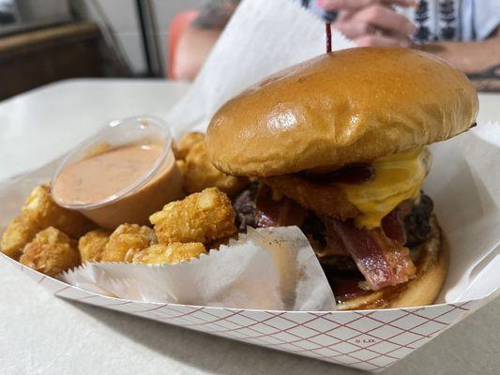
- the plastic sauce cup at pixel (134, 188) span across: 6 cm.
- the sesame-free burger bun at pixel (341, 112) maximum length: 10 cm.
